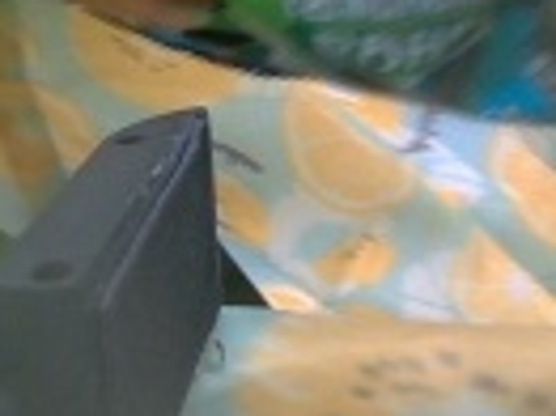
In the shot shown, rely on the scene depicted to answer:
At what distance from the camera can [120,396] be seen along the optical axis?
0.245 feet

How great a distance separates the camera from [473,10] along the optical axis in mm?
160

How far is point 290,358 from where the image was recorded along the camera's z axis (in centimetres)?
9.6

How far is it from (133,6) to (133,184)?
0.316 feet

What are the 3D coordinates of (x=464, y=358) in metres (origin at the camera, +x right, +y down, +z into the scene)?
(0.019, 0.015, 0.093)

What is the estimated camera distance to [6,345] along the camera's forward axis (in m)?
0.07

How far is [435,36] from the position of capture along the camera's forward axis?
0.533ft

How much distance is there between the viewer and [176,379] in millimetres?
89

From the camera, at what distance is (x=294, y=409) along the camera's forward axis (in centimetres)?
9.4

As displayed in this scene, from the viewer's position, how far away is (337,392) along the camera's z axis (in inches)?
3.70

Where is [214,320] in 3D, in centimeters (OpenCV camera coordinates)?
(-0.6, 1.2, 10.2)

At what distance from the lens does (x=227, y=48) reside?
6.93 inches

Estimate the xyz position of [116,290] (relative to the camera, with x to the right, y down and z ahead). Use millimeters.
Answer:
(-12, 6, 73)
